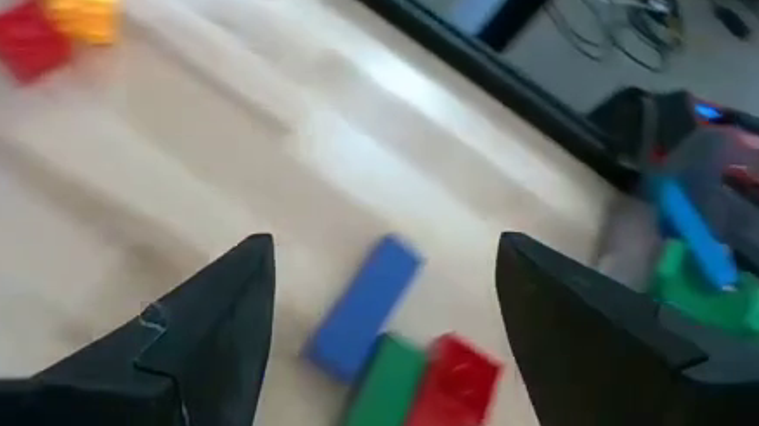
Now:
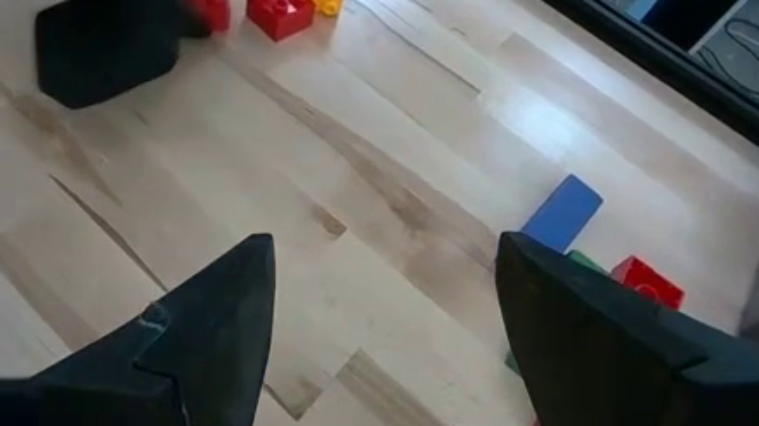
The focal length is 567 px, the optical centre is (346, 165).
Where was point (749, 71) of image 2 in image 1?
[586, 23]
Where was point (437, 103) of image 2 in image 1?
[236, 153]
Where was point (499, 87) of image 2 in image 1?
[314, 123]
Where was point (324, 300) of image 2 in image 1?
out of view
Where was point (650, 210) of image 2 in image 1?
[476, 258]
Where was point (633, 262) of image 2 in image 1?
[447, 342]
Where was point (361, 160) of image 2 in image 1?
[135, 245]
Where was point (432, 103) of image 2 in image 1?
[230, 154]
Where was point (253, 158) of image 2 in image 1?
out of view
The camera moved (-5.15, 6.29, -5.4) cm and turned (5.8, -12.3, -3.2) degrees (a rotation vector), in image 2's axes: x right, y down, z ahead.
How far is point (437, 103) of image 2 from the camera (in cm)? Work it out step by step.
In image 1: (236, 153)
Lens distortion: small
With the camera's turn undone = (236, 153) rotated by (-5.8, 12.3, 3.2) degrees = (358, 208)
Disparity in y = 208 - 103 = 105 px
Pixels from centre = 208 - 165 = 43 px
Depth = (focal length * move down - pixels from centre * move ahead) / disparity = (567 * 6.29 - 43 * (-5.4)) / 105 = (3566.43 - (-232.2)) / 105 = 3798.63 / 105 = 36.2 cm
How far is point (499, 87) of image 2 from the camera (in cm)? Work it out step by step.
In image 1: (314, 123)
Lens distortion: small
With the camera's turn undone = (314, 123) rotated by (-5.8, 12.3, 3.2) degrees = (437, 182)
Disparity in y = 182 - 87 = 95 px
Pixels from centre = 182 - 165 = 17 px
Depth = (focal length * move down - pixels from centre * move ahead) / disparity = (567 * 6.29 - 17 * (-5.4)) / 95 = (3566.43 - (-91.8)) / 95 = 3658.23 / 95 = 38.5 cm
